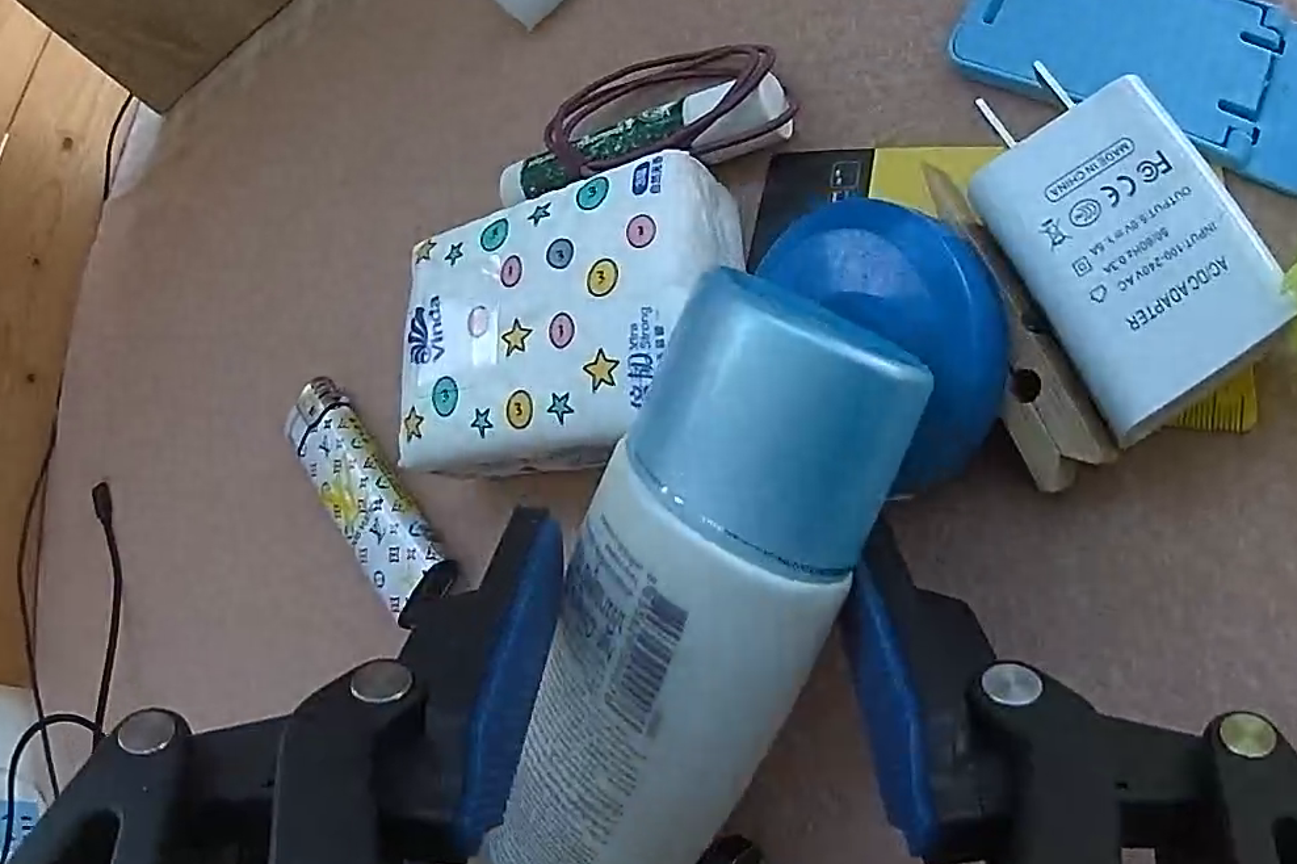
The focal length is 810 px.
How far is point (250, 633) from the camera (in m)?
0.223
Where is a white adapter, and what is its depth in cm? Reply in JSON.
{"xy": [1130, 242], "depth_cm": 10.4}
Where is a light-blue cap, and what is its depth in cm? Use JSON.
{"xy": [772, 431], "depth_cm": 9.4}
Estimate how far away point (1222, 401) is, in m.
0.110
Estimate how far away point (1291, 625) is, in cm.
9.3
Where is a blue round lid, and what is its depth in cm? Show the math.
Pixel: (882, 265)
Opposite edges: (829, 203), (981, 440)
Size in the image = √((981 − 829)² + (440 − 203)²) = 282 px
Physical size ≈ 4.3 cm
Distance from the camera = focal length × physical size / size in the image = 810 × 4.3 / 282 = 12.4 cm
